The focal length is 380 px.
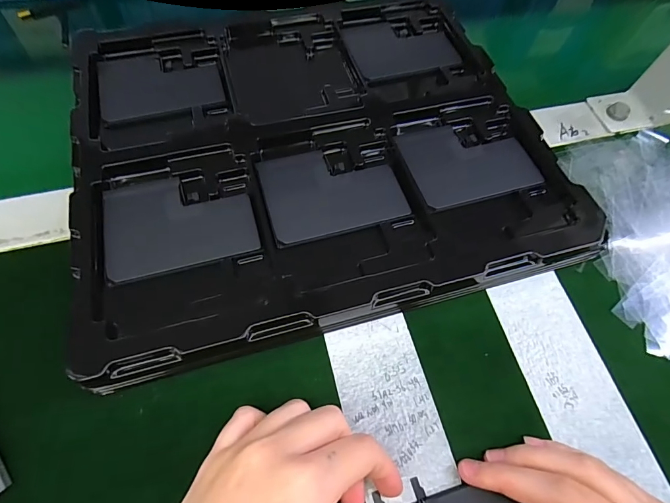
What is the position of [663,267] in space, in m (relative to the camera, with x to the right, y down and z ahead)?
(0.223, 0.010, 0.267)

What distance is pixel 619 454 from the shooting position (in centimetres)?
21.4

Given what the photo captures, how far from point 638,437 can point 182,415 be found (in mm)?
255

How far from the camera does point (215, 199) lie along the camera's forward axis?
25.5 cm

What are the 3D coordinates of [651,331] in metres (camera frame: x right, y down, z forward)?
(0.199, 0.050, 0.247)

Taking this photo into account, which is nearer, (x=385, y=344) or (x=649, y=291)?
(x=385, y=344)

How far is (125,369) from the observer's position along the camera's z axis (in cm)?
19.6

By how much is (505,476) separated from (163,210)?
0.797 feet

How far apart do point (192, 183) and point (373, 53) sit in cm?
19.5

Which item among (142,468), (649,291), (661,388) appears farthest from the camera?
(649,291)

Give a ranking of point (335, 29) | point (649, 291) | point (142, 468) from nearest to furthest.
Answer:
1. point (142, 468)
2. point (649, 291)
3. point (335, 29)

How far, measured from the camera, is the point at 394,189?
0.262 meters

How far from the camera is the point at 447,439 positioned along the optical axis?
0.212m

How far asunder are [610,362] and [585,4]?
502 mm

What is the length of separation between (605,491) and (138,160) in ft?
1.047

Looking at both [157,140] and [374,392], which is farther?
[157,140]

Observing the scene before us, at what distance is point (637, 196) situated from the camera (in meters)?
0.295

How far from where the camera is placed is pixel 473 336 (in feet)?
0.781

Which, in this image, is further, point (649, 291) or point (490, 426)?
point (649, 291)

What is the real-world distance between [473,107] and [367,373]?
0.703ft

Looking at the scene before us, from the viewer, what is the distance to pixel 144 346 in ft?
0.652

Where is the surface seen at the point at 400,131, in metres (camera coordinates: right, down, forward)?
(0.048, -0.088, 0.283)

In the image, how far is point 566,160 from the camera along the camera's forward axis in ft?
1.015
